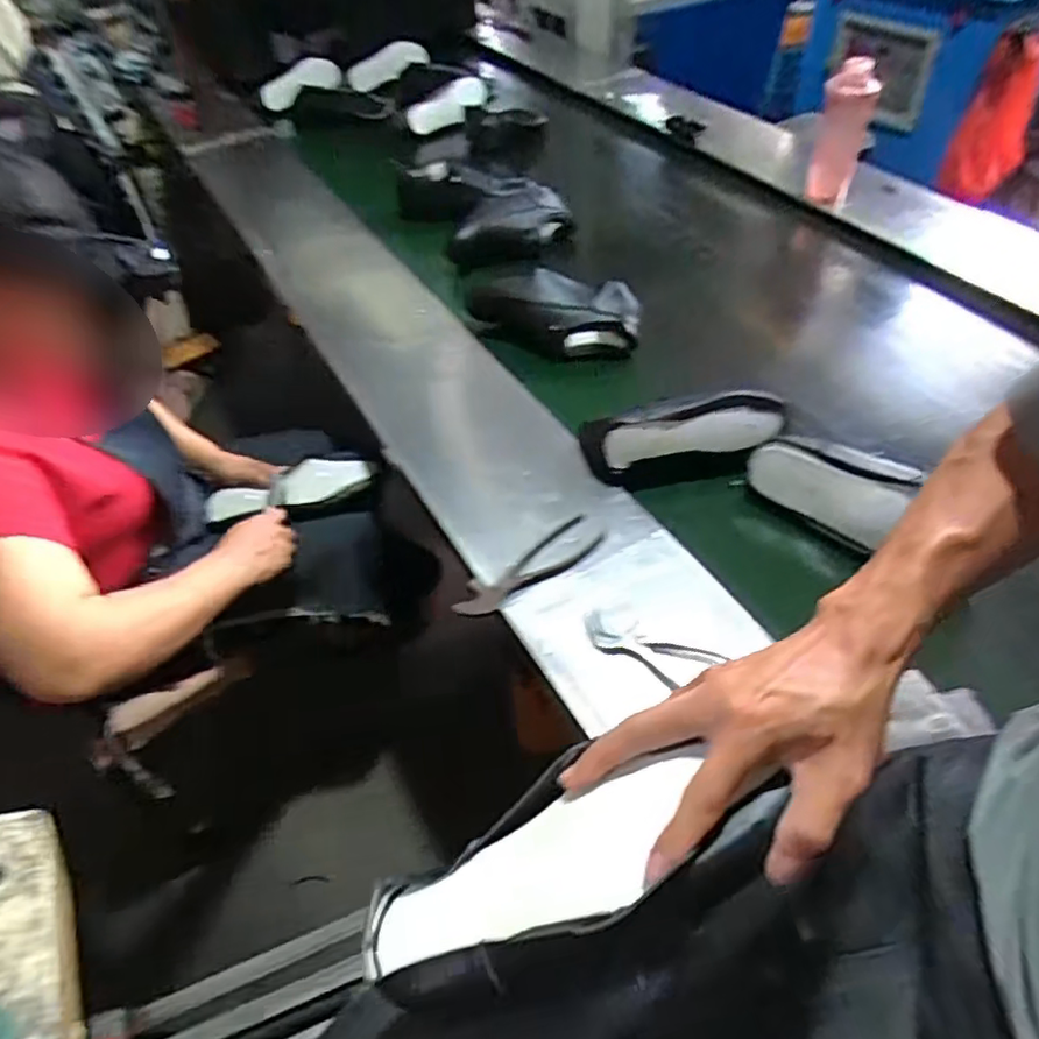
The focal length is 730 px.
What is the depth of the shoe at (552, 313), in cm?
116.1
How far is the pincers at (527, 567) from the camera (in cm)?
83.9
